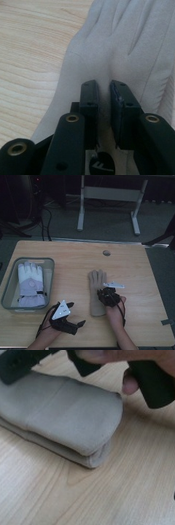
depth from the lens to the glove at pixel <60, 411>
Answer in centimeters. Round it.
In camera coordinates, the glove at pixel <60, 411> has a depth of 18cm.

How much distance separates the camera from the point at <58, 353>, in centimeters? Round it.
As far as I can tell, the point at <58, 353> is 32cm from the camera.

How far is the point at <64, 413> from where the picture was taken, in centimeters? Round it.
Looking through the camera, the point at <64, 413> is about 18cm away.

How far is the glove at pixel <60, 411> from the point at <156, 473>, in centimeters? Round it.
Straight-line distance, the glove at pixel <60, 411> to the point at <156, 473>: 9cm.

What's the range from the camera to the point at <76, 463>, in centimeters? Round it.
The distance from the camera to the point at <76, 463> is 18cm.

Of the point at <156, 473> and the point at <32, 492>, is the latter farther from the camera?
no

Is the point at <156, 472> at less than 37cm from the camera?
yes

